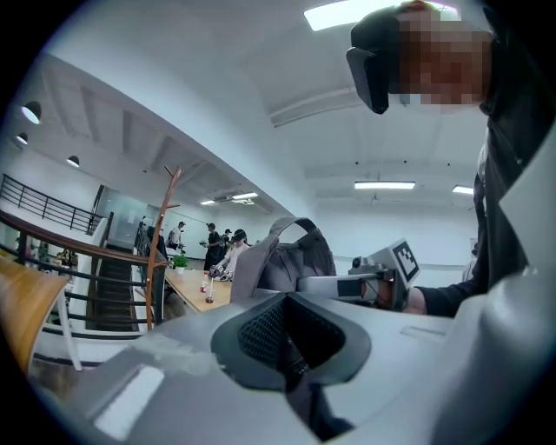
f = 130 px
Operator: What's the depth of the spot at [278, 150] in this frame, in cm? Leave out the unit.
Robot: 233
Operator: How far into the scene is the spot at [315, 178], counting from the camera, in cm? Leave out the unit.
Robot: 332
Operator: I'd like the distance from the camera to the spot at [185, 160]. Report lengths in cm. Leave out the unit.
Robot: 358
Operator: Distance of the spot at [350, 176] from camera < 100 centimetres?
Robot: No
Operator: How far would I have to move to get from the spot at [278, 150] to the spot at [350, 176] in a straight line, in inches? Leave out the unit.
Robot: 77
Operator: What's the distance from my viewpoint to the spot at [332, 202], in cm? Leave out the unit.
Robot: 422
